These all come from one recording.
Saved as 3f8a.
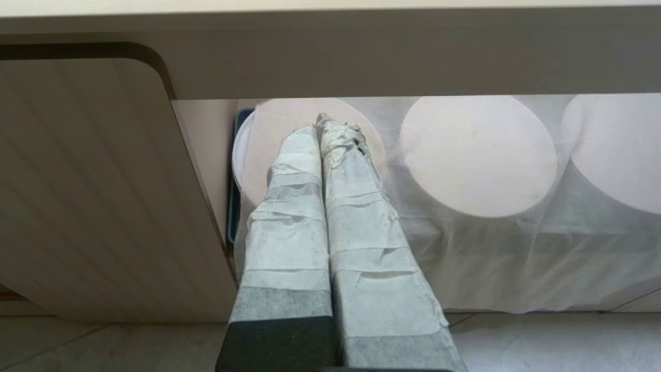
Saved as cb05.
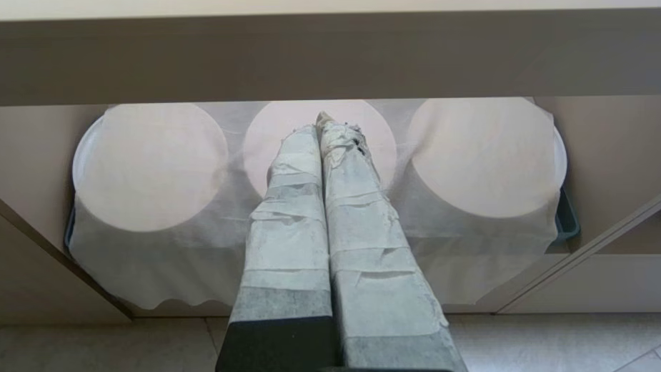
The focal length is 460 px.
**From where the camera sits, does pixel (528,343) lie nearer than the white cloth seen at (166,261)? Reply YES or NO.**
NO

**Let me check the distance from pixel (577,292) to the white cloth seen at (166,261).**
~0.797m

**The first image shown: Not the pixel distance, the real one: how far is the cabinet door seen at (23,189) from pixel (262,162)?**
~0.333m

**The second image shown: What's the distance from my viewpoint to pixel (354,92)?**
~0.377m

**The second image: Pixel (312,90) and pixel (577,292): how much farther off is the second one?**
~0.600m

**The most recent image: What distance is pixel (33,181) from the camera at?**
~0.573m

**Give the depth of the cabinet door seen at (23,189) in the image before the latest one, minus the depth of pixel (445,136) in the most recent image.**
-0.293m

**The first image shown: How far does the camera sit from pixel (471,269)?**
~0.788m

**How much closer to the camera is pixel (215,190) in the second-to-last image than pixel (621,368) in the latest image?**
0.518m

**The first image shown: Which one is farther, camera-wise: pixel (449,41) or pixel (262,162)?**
pixel (262,162)

